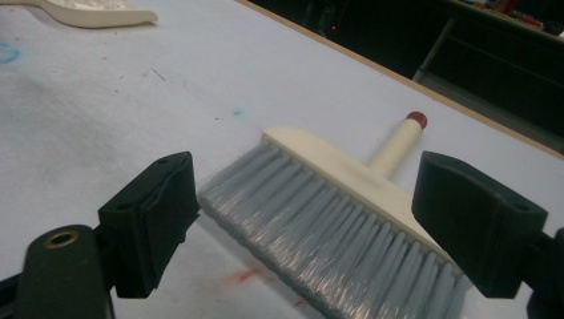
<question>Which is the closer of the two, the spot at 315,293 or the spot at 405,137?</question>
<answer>The spot at 315,293</answer>
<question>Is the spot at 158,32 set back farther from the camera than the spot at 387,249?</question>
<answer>Yes</answer>
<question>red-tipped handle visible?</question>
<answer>Yes</answer>
